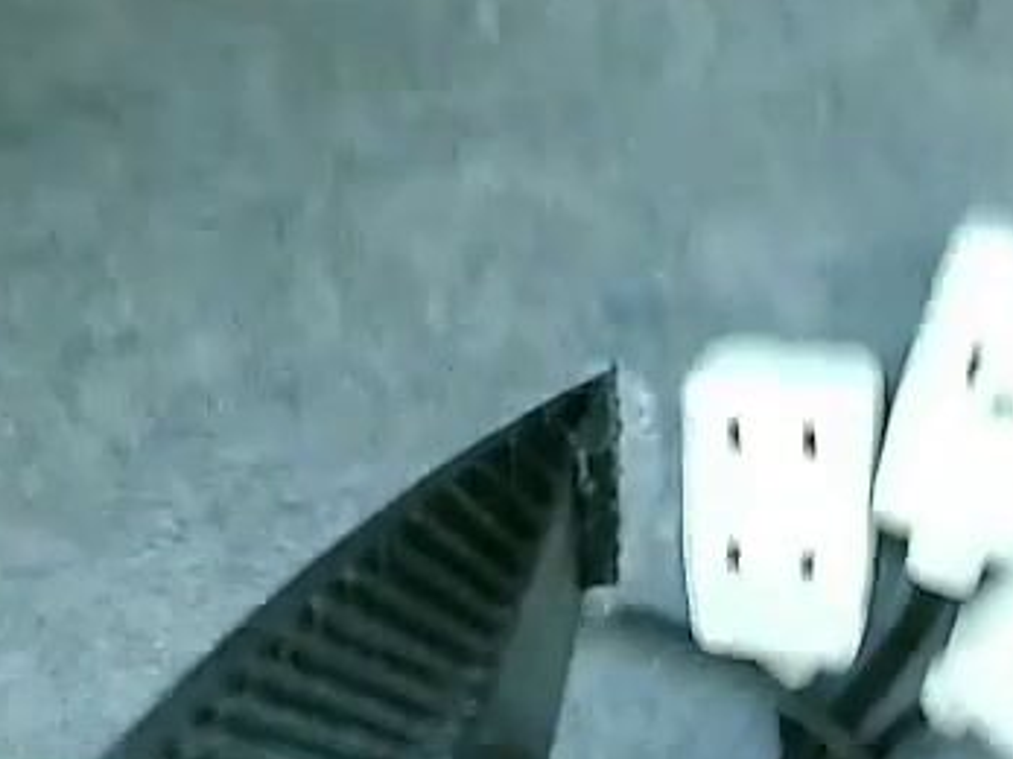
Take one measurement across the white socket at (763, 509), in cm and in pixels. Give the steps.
Real span ≈ 3.0 cm
Edge pixels: (682, 504), (872, 517)
Span in the image = √((872 − 682)² + (517 − 504)²) = 190 px
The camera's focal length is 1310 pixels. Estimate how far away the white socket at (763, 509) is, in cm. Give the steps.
Distance = focal length × real span / span in the image = 1310 × 3.0 / 190 = 20.7 cm
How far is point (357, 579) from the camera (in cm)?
9.8
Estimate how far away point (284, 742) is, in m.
0.083
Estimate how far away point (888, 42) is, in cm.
21.0
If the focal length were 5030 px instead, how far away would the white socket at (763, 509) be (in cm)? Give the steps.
Distance = focal length × real span / span in the image = 5030 × 3.0 / 190 = 79.4 cm
